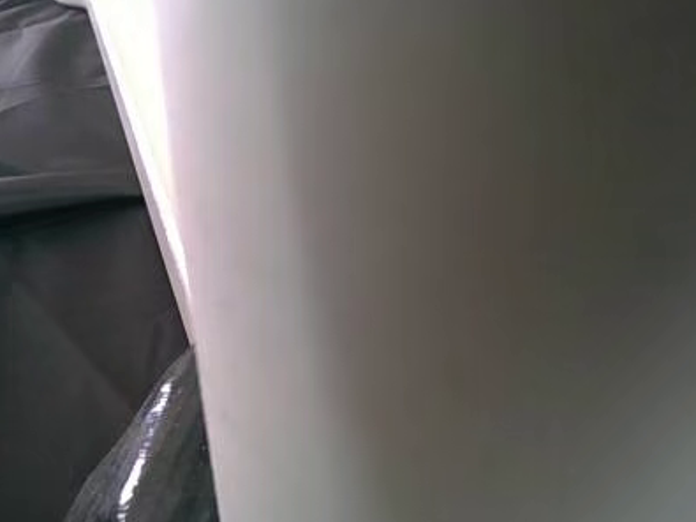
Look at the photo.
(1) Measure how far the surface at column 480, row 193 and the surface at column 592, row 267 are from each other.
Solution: ~0.3 inches
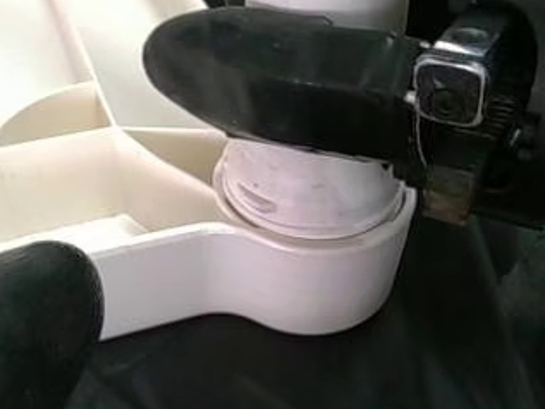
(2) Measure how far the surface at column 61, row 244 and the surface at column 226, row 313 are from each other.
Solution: ~4.4 inches
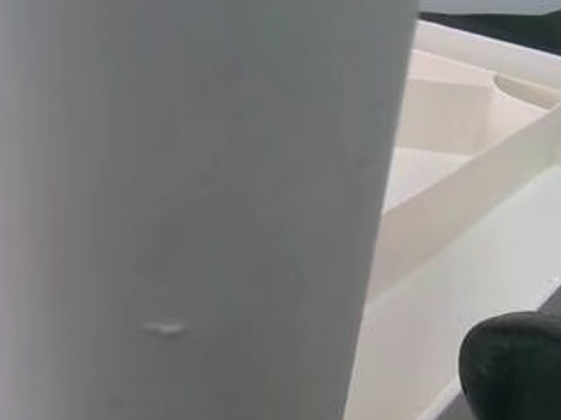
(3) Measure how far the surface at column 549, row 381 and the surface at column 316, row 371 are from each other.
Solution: ~1.3 inches
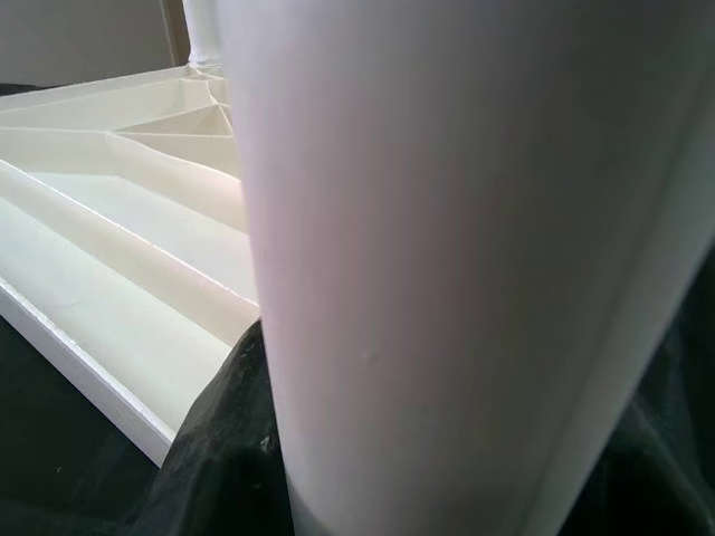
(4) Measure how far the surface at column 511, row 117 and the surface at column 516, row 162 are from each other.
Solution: ~0.2 inches
